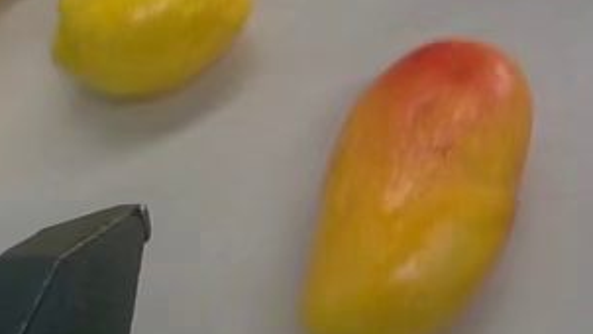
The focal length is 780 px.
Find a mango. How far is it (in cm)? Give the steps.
Position in the image: (419, 191)
Edges: (324, 179), (511, 221)
Apparent size = √((511 − 324)² + (221 − 179)²) = 192 px
Physical size ≈ 5.7 cm
Distance from the camera = focal length × physical size / apparent size = 780 × 5.7 / 192 = 23.2 cm
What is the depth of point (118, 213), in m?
0.095
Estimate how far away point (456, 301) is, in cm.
21.5
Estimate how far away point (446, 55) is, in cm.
24.1
